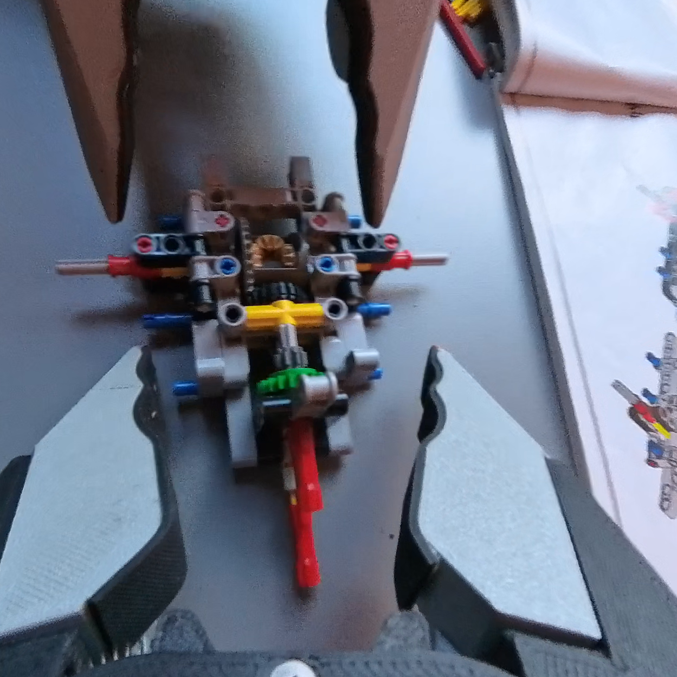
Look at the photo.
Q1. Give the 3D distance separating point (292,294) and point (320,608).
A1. 4.0 inches.

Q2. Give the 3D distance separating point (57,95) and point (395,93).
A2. 5.4 inches.

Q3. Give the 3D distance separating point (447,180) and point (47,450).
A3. 7.3 inches.

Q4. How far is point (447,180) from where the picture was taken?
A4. 8.1 inches.

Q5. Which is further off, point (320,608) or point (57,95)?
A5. Point (57,95).

